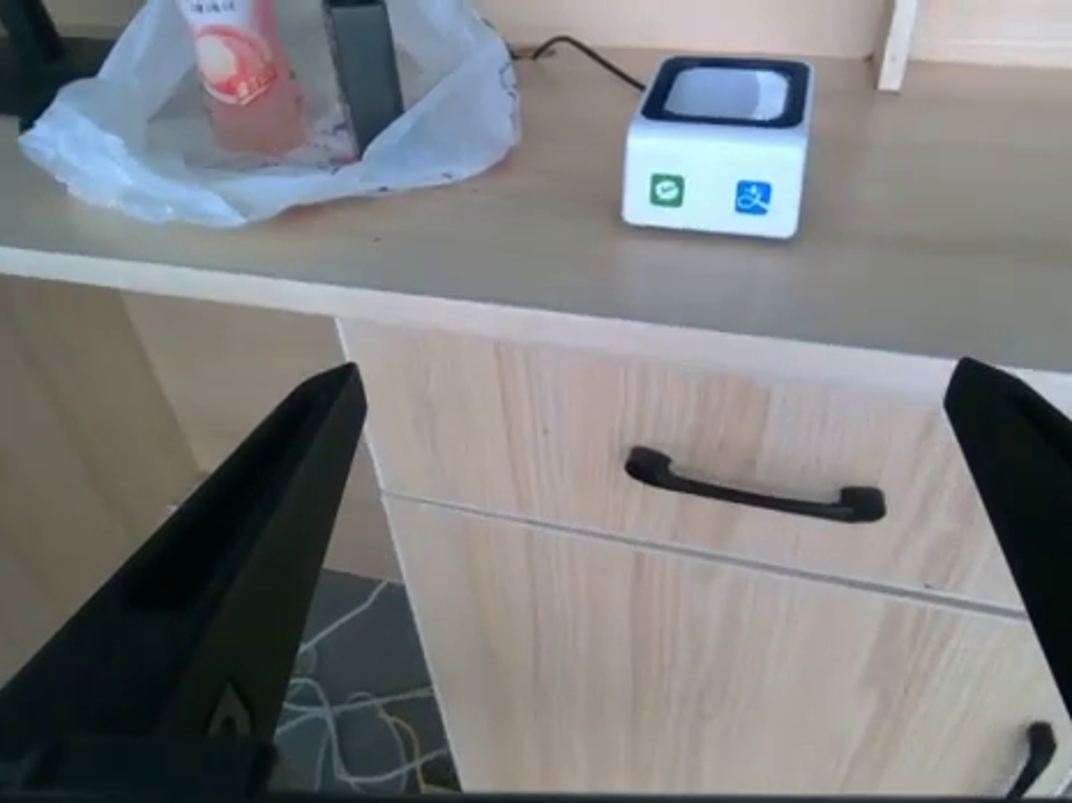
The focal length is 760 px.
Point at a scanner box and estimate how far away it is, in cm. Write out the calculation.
Position in the image: (722, 151)
Edge pixels: (628, 135), (807, 152)
Apparent size = √((807 - 628)² + (152 - 135)²) = 180 px
Physical size ≈ 9.2 cm
Distance = focal length × physical size / apparent size = 760 × 9.2 / 180 = 38.8 cm
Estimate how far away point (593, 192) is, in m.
0.460
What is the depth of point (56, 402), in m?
1.109
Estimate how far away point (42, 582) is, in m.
1.151
